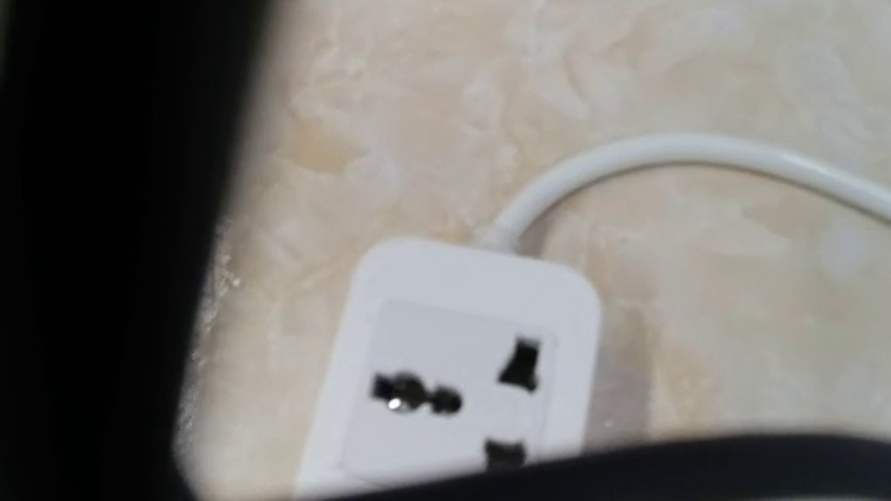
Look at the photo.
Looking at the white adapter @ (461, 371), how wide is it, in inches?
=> 1.9 in
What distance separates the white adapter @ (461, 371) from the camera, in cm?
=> 14.4 cm
